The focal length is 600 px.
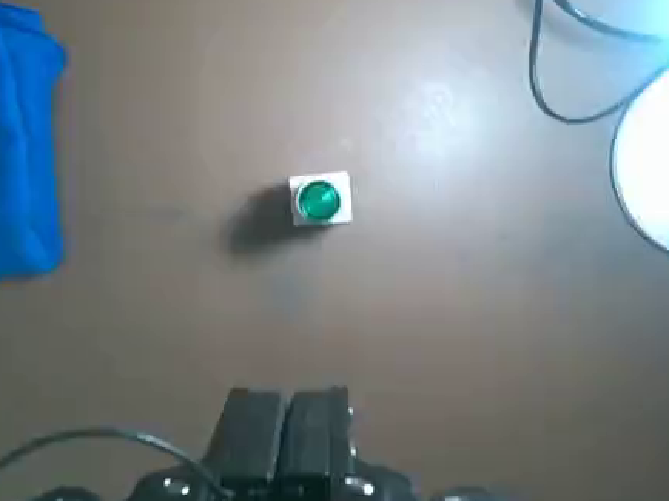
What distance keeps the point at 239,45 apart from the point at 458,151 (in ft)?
0.54

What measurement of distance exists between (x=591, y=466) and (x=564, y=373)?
2.89 inches

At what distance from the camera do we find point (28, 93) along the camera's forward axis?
377 millimetres

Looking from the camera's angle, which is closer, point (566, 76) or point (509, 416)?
point (566, 76)

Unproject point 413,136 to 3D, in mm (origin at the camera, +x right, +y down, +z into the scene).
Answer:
(54, -78, 405)

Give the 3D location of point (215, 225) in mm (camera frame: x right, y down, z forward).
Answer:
(-83, -17, 411)

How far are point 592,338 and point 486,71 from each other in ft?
0.66

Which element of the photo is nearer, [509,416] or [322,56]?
[322,56]

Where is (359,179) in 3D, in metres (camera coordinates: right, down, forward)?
(0.017, -0.049, 0.408)

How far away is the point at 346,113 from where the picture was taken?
40.2 centimetres

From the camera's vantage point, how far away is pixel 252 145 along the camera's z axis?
1.326ft

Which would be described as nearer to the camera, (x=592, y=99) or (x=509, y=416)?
(x=592, y=99)

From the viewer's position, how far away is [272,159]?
1.331ft

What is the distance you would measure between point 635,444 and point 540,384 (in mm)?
85

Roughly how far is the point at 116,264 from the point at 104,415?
0.11m

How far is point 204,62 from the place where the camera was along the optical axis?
1.299 feet

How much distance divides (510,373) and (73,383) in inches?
12.30

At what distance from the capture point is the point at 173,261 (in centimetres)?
41.4

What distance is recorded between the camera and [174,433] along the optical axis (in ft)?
1.41

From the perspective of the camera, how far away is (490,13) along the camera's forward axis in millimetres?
394

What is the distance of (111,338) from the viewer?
42.1cm
